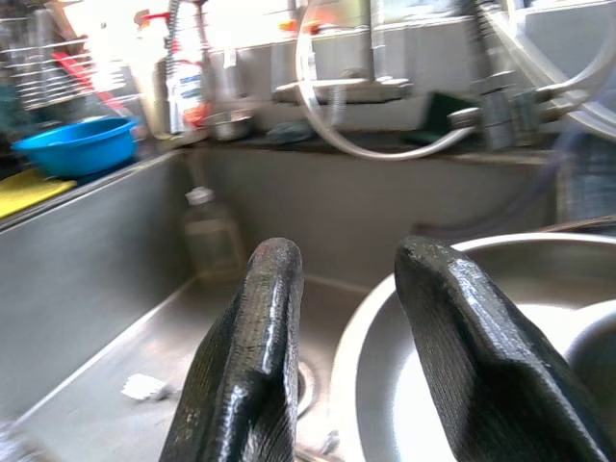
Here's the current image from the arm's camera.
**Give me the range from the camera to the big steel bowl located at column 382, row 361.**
6.7 inches

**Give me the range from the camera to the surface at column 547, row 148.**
15.0 inches

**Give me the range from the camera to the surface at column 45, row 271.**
18.8 inches

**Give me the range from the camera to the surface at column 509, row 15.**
15.7 inches

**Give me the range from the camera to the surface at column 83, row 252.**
20.2 inches

